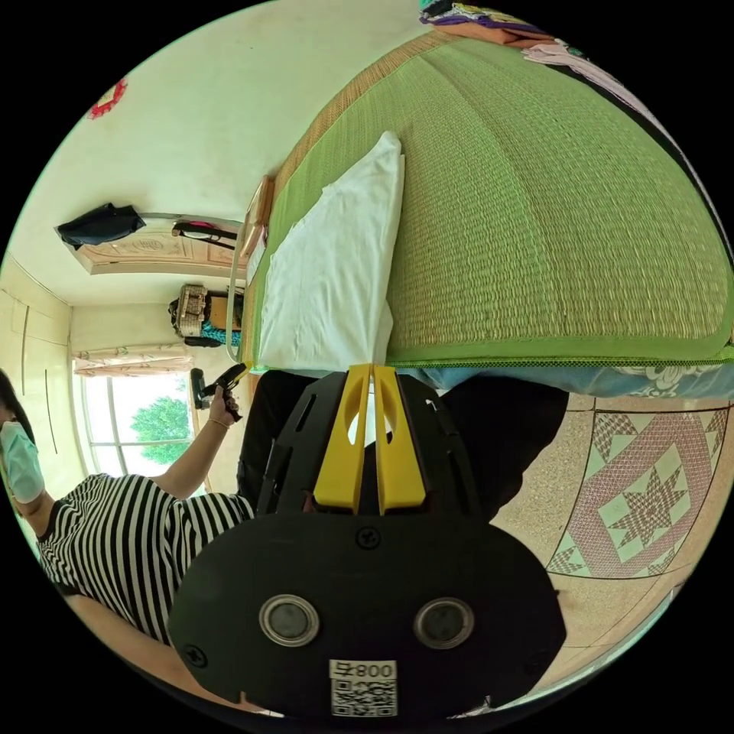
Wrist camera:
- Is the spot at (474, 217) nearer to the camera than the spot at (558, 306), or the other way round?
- The spot at (558, 306).
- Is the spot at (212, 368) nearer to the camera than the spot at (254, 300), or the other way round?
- The spot at (254, 300).
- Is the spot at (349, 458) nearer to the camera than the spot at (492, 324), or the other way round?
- The spot at (349, 458).
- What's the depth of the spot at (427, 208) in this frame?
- Around 21.3 cm.
